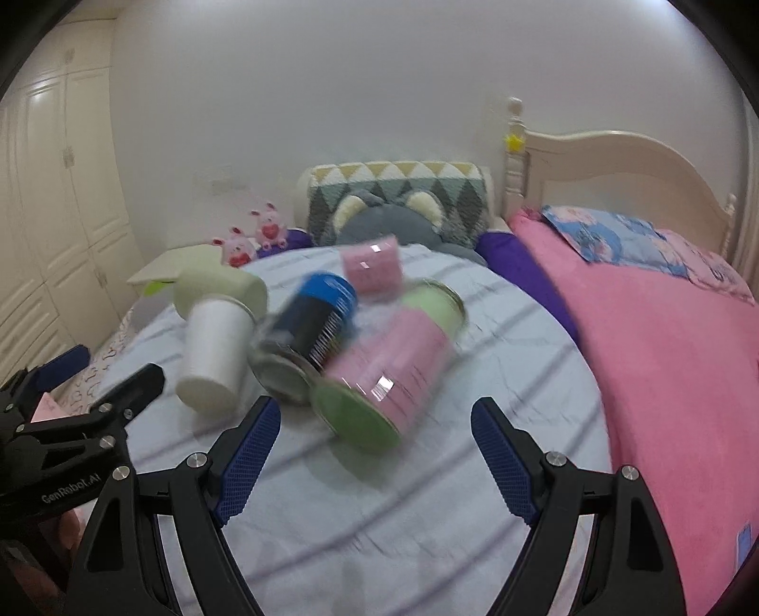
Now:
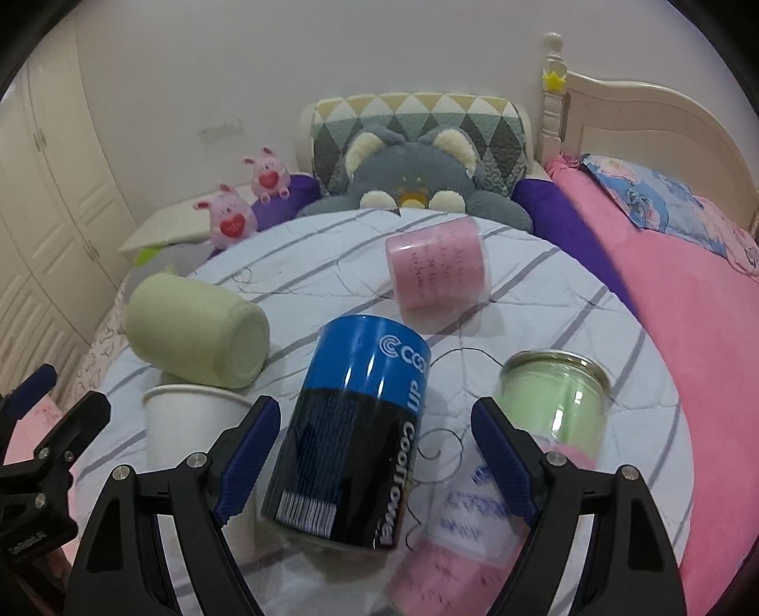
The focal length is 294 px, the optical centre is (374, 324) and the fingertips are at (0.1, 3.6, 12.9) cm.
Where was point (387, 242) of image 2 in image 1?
[343, 252]
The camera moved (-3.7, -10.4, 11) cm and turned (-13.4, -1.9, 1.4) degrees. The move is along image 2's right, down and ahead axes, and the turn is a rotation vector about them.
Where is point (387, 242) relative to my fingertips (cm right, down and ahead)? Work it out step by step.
Match in image 1: (343, 252)
Lens distortion: small
With the camera's turn undone = (343, 252) rotated by (13.4, 1.9, -1.4) degrees = (348, 174)
Shift in y = 174 - 242 = -68 px
Pixels from centre = 174 - 324 = -150 px
Depth = (focal length * move down - pixels from centre * move ahead) / shift = (294 * (-10.4) - (-150) * 11) / (-68) = (-3057.6 - (-1650)) / (-68) = -1407.6 / (-68) = 20.7 cm
Right of the camera = (x - centre x) * depth / focal length = (387 - 374) * 20.7 / 294 = 0.9 cm
Down from the camera = (y - centre y) * depth / focal length = (242 - 324) * 20.7 / 294 = -5.8 cm
From the fingertips = (right, down, depth) - fingertips = (0.9, -5.8, 20.7) - (0.1, 3.6, 12.9) = (0.8, -9.4, 7.8) cm
Would the fingertips close on that exact spot? no
